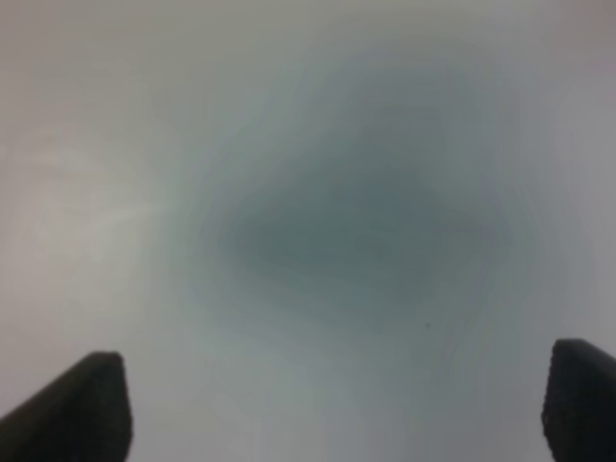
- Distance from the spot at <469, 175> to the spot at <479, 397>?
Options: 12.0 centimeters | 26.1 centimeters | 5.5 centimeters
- 12.0 centimeters
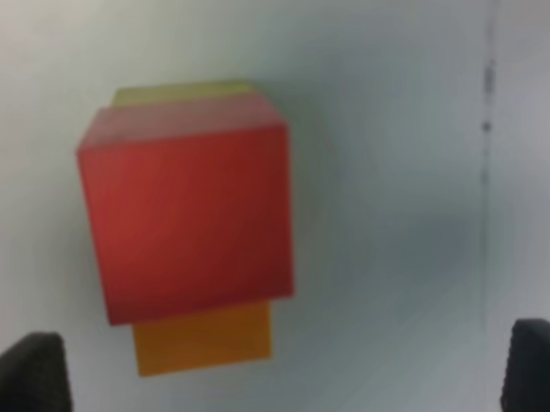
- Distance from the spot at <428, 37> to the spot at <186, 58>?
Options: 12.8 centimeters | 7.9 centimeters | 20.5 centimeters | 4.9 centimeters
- 7.9 centimeters
